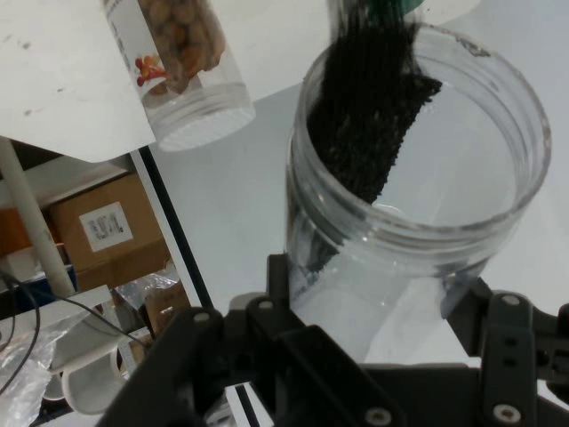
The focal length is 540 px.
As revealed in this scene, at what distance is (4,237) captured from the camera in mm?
1180

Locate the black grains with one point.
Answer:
[369, 116]

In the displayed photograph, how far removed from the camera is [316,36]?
0.621 meters

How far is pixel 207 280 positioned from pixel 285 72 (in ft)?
1.772

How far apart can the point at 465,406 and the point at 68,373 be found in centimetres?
231.9

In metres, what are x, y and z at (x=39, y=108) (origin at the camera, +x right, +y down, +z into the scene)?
(-0.233, -0.099, 0.516)

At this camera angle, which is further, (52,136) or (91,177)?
(91,177)

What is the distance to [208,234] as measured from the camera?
1106mm

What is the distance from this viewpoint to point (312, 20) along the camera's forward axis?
0.573 metres

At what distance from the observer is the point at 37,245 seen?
1091 millimetres

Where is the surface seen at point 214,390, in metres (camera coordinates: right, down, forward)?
(-0.018, 0.045, 0.137)

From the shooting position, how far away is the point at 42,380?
1.780 meters

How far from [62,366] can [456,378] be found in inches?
91.17

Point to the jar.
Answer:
[418,178]

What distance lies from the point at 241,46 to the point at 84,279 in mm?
954

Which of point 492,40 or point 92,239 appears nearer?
point 492,40

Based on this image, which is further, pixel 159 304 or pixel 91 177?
pixel 159 304

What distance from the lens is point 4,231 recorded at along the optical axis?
3.873 ft

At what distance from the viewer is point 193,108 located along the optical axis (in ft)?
1.013
